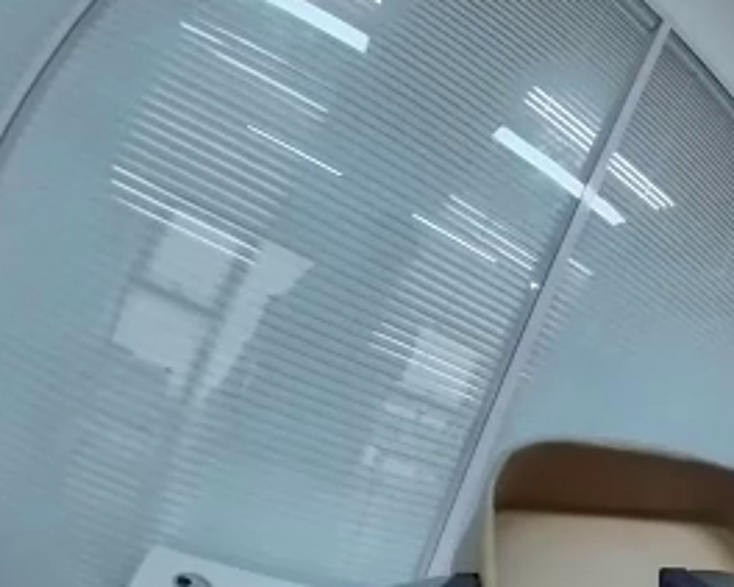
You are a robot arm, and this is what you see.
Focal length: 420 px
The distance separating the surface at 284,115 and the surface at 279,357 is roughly 43 cm.
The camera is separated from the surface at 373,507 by 78 cm.
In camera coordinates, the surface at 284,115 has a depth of 81 cm.
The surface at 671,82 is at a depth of 93 cm.
